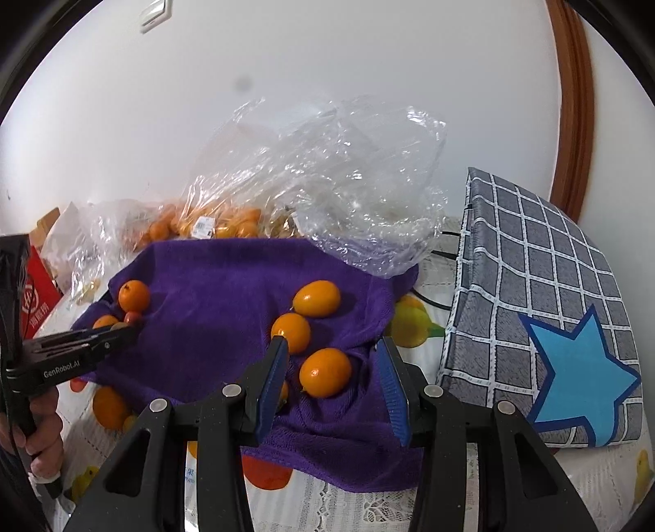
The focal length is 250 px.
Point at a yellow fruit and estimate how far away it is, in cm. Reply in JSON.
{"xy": [319, 298], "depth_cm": 21.2}
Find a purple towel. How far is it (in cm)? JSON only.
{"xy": [217, 294], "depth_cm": 26.1}
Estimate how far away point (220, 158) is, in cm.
35.3
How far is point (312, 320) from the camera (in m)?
0.22
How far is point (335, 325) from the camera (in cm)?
21.7
